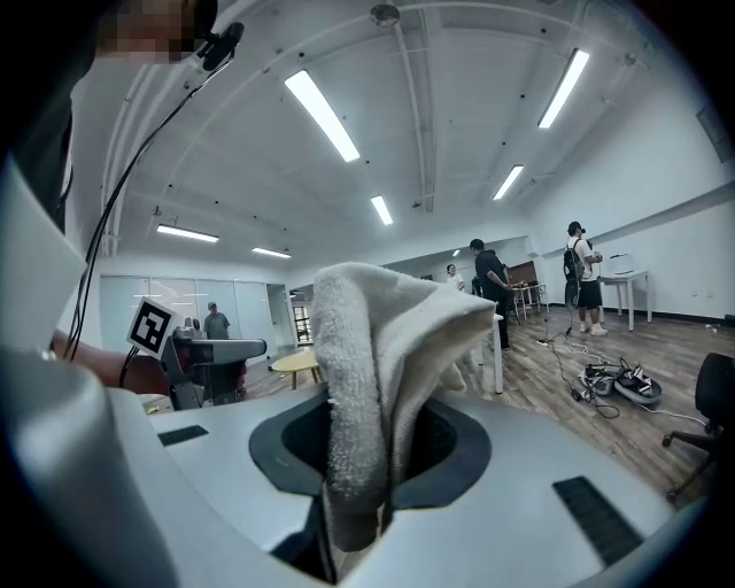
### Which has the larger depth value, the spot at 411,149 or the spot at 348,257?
the spot at 348,257

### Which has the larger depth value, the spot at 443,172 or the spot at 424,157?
the spot at 443,172

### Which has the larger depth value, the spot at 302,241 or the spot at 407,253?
the spot at 302,241

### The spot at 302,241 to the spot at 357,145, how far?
Somewhere around 405 cm.

